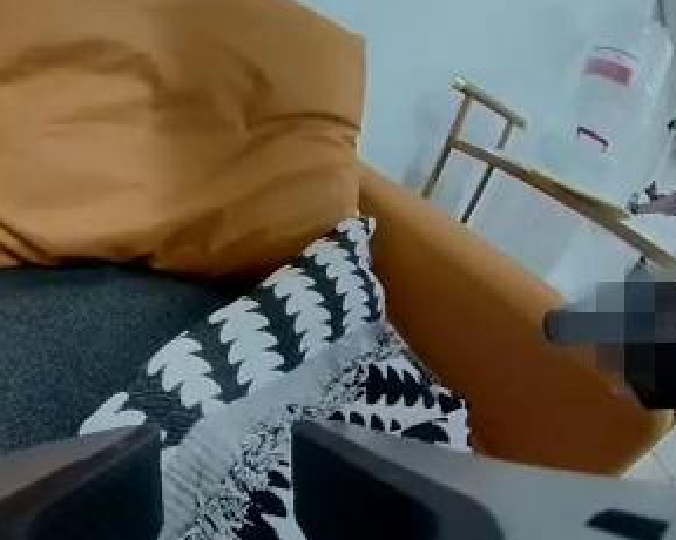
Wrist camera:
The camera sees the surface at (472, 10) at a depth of 73.2 centimetres.
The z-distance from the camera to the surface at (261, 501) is 17.8 centimetres.
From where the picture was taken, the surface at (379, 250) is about 53.6 centimetres away.
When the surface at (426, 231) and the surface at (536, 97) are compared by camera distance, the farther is the surface at (536, 97).
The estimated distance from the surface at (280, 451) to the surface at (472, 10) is 94.8 centimetres.
